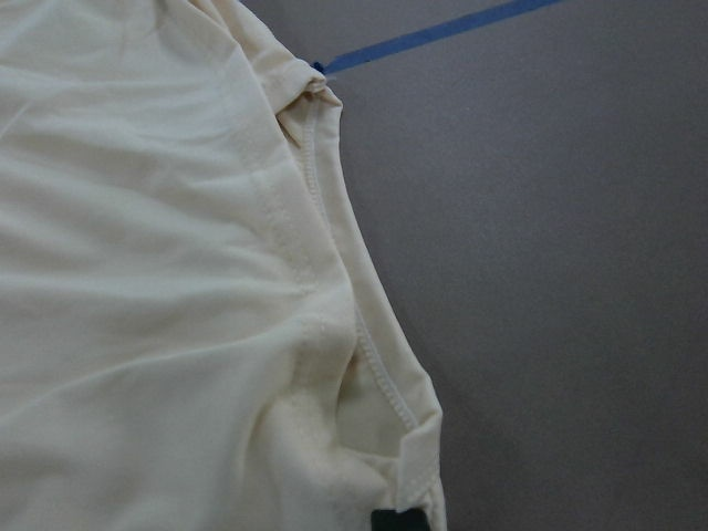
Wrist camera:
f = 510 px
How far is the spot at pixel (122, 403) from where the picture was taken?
17.6 centimetres

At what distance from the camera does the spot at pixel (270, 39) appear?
25.6 centimetres

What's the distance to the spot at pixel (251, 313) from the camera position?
19.0 centimetres

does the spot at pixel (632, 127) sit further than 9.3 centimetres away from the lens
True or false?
true

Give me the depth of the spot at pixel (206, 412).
16.9 centimetres

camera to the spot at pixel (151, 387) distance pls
17.7 centimetres

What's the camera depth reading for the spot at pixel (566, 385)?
17.3 centimetres

